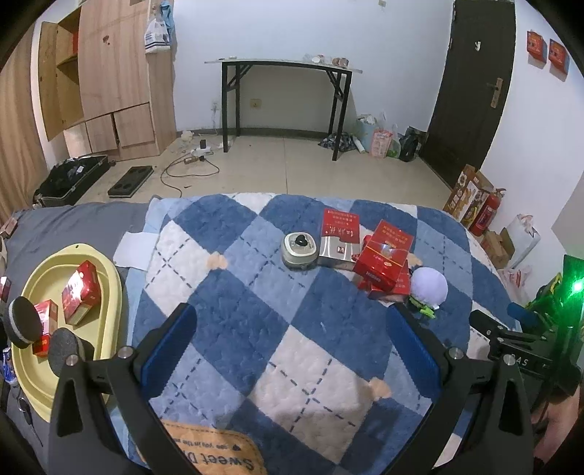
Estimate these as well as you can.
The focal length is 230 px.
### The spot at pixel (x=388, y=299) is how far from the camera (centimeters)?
26.5cm

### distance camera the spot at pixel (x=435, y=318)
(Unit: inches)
9.8in

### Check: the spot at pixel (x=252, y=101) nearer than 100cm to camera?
Nope

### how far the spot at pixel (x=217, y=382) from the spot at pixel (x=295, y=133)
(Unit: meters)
2.025m

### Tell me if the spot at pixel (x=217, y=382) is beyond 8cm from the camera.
Yep

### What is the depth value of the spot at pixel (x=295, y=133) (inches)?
73.7in

